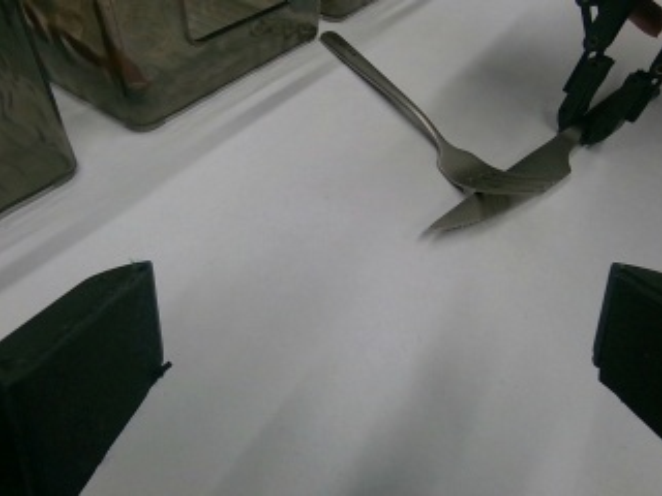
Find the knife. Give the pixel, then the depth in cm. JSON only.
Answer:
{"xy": [540, 162], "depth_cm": 23.1}

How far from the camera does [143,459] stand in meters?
0.125

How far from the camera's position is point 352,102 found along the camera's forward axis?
0.252 metres

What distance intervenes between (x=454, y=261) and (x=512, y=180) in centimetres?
6.0

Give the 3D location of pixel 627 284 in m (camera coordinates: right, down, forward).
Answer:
(0.052, 0.006, 0.077)

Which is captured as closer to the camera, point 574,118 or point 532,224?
point 532,224

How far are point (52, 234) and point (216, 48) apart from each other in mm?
118

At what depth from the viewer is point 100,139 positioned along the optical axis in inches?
8.20

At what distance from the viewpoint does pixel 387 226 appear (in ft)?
0.633

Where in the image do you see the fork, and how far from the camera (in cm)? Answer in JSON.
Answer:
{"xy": [470, 172], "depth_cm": 21.8}

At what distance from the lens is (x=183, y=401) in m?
0.136

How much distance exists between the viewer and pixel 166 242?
17.5cm

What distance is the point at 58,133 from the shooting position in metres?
0.175

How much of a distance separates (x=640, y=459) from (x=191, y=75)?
23.7 cm

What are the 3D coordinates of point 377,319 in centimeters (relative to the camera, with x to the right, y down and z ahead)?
(1.7, 2.6, 16.3)

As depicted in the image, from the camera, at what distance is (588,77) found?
0.236 m

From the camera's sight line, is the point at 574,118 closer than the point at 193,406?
No

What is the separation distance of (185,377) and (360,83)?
0.644ft

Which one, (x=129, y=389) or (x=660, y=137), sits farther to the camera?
(x=660, y=137)
